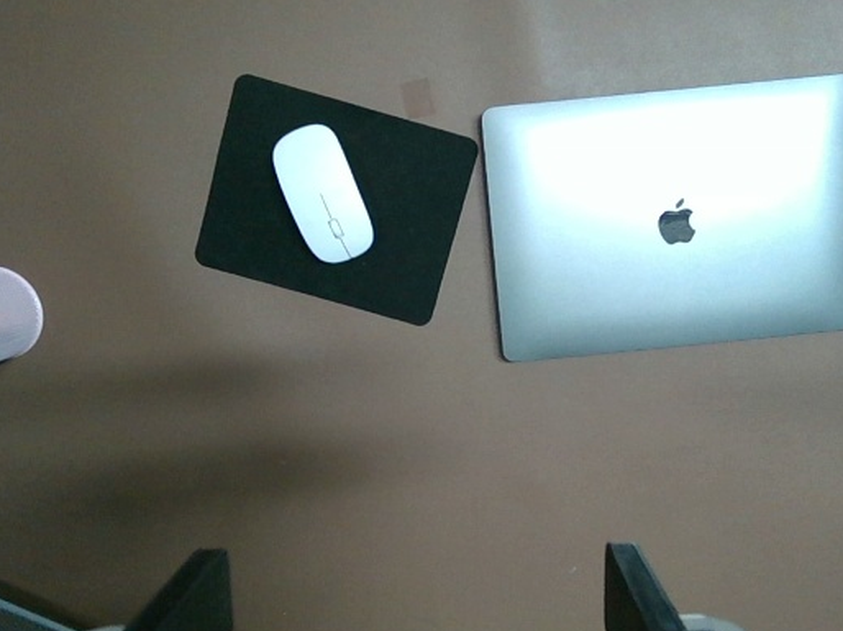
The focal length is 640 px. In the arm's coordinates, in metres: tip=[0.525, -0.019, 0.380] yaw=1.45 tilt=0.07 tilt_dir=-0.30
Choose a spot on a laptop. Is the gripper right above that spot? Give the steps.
Laptop: at (661, 218)
Where the gripper would land: (455, 321)
Error right in the picture ≈ 0.172 m
Error up in the picture ≈ 0.084 m
Picture right, in the arm's axes = (cos(yaw), sin(yaw)) = (cos(1.45), sin(1.45)) = (0.121, 0.993)
Picture up, in the arm's axes = (-sin(yaw), cos(yaw)) = (-0.993, 0.121)
Move = error right × picture right + error up × picture up = 0.172 × (0.121, 0.993) + 0.084 × (-0.993, 0.121) = (-0.063, 0.181) m
New position = tip + move = (0.525, -0.019) + (-0.063, 0.181) = (0.462, 0.162) m
Distance to move = √((-0.063)² + 0.181²) = 0.192 m
Lined up (within 0.02 m)? 0.192 ≥ 0.02, so no
